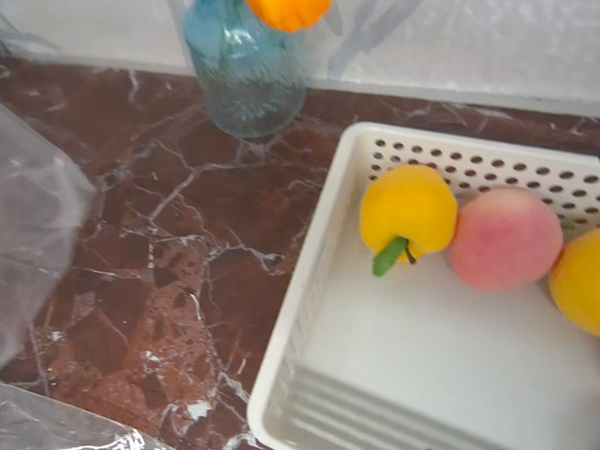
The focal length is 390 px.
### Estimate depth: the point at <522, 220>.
About 33.4 cm

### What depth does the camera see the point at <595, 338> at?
About 35.4 cm

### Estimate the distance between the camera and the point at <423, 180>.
About 34.8 cm

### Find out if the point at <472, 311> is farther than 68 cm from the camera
Nope

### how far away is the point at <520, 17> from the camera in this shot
About 43.7 cm

